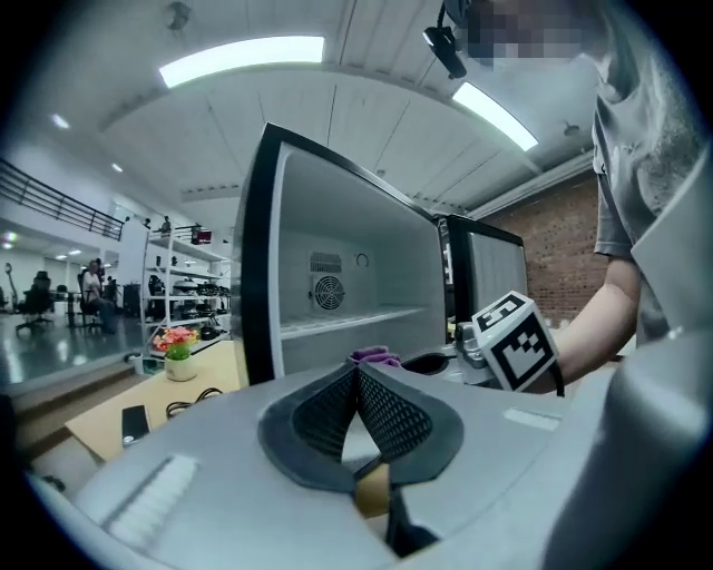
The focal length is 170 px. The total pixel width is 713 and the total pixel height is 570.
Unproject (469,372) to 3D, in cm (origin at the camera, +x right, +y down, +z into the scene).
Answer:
(11.2, 8.9, 13.8)

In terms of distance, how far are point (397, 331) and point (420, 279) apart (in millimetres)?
160

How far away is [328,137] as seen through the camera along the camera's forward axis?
1.621 m

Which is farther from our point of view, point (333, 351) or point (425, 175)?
point (425, 175)

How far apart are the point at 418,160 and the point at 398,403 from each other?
2.784 meters

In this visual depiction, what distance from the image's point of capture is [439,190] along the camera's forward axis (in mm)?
2733

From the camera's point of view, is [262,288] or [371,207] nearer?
[262,288]

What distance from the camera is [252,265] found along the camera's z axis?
0.391 feet

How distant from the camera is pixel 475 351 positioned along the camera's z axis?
0.479 feet

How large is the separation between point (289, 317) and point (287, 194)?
0.241 meters

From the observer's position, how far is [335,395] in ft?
0.273

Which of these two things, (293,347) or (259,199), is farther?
(293,347)

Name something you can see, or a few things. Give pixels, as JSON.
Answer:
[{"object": "flower pot", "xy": [179, 350]}]

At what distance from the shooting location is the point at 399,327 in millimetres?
456

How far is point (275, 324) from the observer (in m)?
0.129

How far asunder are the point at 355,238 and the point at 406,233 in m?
0.129

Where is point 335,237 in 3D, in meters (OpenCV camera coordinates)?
(-0.051, -0.113, 0.412)

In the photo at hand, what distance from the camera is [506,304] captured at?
14.4cm
